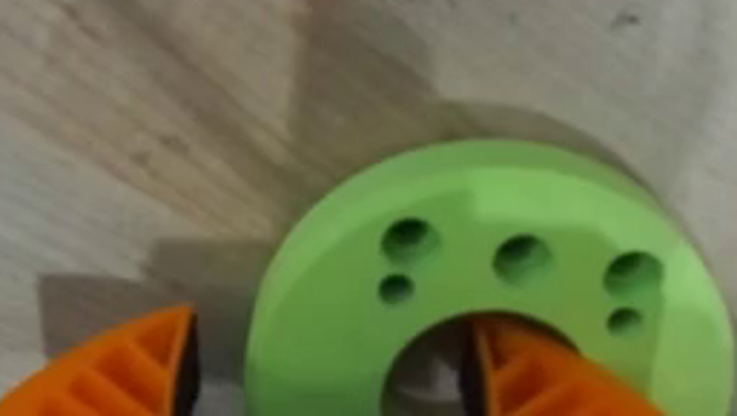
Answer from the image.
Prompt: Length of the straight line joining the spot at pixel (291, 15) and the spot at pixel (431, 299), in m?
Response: Approx. 0.06 metres

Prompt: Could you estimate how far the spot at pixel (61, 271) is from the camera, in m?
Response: Approx. 0.20 metres

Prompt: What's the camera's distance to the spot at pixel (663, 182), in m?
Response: Approx. 0.19 metres

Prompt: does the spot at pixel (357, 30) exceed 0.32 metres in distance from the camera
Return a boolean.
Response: False

